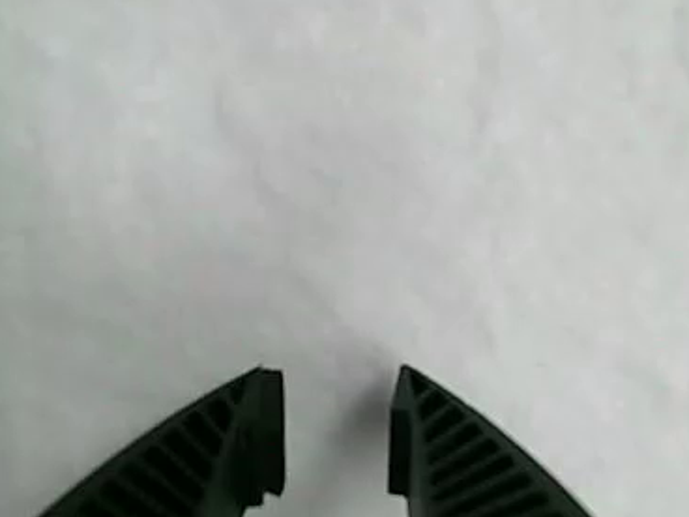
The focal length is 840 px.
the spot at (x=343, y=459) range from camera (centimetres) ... 14.4
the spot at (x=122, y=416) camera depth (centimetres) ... 14.5
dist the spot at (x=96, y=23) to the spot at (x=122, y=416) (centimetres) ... 6.6
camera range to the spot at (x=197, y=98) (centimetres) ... 13.9
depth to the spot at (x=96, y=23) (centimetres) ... 13.8
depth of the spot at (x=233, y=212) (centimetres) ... 14.1
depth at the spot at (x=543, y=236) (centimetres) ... 13.7
